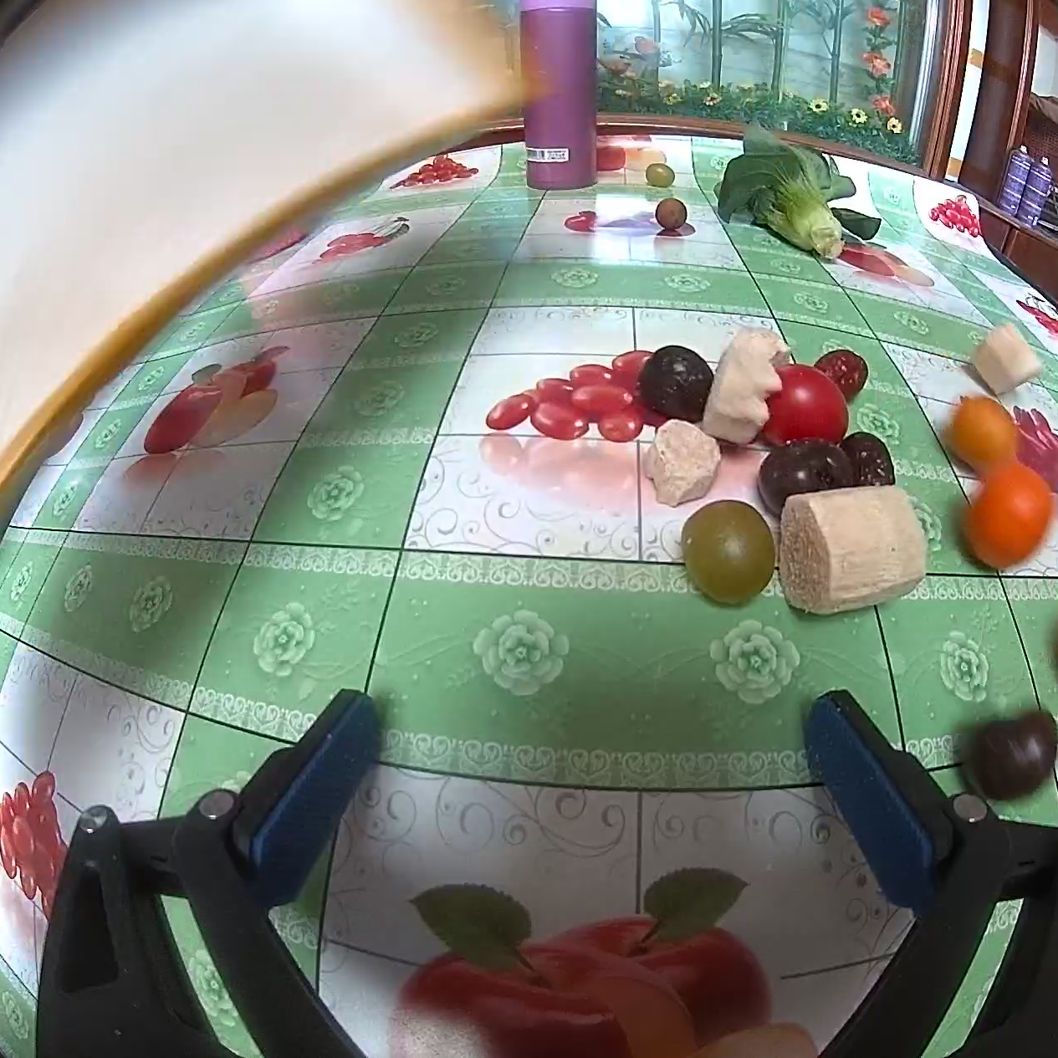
Looking at the picture, what's the actual width of the green grape, in millimetres? Format: JSON
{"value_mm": 23}
The red tomato vs the pale cut cylinder, which is nearer the lens? Format: JSON
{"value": "pale cut cylinder"}
Can you tell me whether the leafy green vegetable or the table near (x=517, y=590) is closer to the camera? Format: JSON
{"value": "table"}
